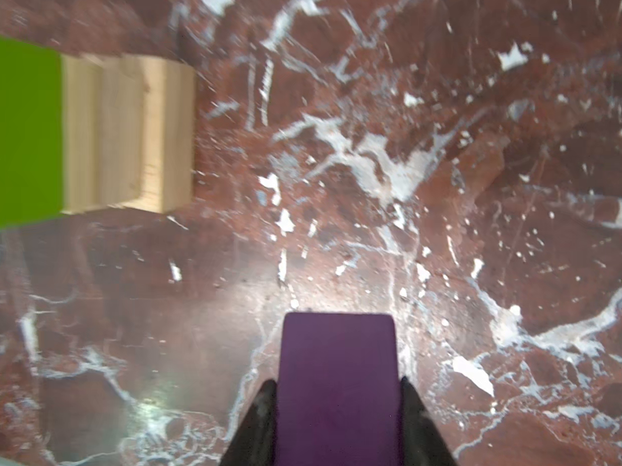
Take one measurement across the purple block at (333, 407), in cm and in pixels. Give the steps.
Real size ≈ 2.9 cm
Edge pixels: (276, 407), (400, 407)
Size in pixels = 400 - 276 = 124 px
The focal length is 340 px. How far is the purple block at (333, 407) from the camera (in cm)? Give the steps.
Depth = focal length · real size / size in pixels = 340 · 2.9 / 124 = 8.0 cm
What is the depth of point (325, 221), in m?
0.197
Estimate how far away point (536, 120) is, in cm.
16.7
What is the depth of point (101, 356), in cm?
24.7
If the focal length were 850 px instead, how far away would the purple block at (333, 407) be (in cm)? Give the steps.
Depth = focal length · real size / size in pixels = 850 · 2.9 / 124 = 19.9 cm
